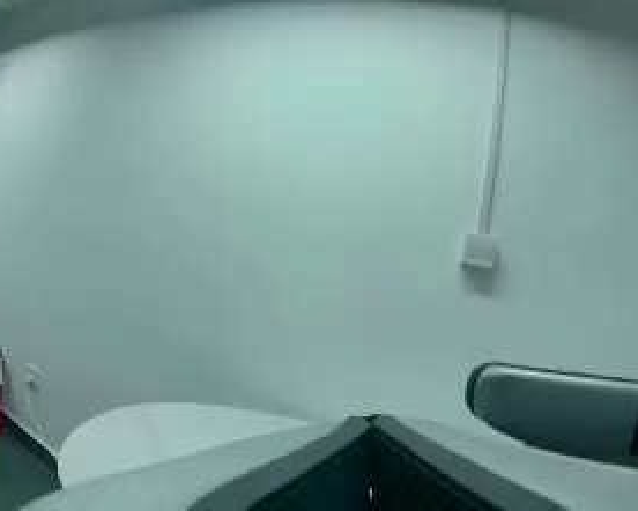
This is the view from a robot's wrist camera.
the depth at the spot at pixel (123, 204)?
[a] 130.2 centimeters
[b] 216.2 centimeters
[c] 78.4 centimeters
[a] 130.2 centimeters
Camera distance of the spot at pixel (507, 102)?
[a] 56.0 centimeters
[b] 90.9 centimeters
[b] 90.9 centimeters
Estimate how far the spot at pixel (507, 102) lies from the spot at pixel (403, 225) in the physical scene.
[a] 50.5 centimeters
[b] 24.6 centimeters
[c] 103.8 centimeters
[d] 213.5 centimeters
[a] 50.5 centimeters
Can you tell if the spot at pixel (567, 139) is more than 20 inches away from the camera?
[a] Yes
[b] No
[a] Yes
